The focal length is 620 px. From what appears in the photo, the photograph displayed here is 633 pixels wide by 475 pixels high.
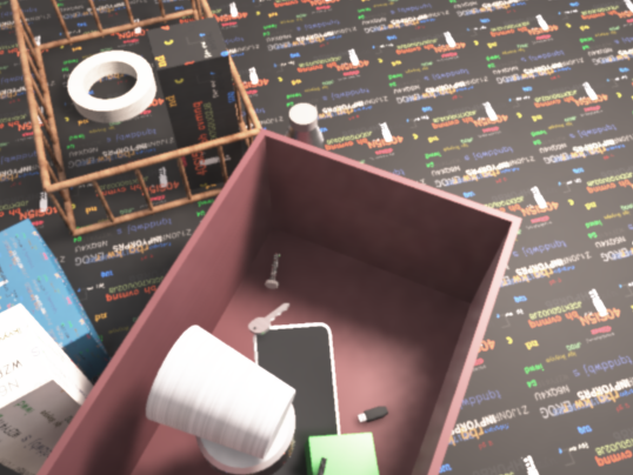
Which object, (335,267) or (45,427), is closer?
(45,427)

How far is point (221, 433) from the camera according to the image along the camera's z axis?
1.536 feet

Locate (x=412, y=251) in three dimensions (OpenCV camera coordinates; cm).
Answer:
(10.2, 1.4, 66.5)

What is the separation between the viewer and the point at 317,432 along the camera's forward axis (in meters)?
0.576

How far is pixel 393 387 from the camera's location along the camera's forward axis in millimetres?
649

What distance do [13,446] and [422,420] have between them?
0.376m

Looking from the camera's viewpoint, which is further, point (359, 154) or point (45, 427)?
point (359, 154)

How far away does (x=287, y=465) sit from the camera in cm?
56.5

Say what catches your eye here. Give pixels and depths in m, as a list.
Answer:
- box (7, 389): 0.432 m
- cup (219, 395): 0.465 m

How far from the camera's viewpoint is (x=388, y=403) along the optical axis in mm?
640

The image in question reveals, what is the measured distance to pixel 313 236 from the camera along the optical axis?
0.729 m

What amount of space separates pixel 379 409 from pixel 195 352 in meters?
0.233

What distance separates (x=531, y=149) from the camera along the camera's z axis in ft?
2.703

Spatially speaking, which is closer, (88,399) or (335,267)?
(88,399)

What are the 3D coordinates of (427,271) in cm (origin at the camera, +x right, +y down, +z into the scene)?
(12.2, 3.7, 68.4)

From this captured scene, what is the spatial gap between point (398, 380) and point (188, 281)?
0.247m

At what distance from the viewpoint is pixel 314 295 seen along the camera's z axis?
704 mm

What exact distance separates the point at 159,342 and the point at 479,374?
0.335 metres
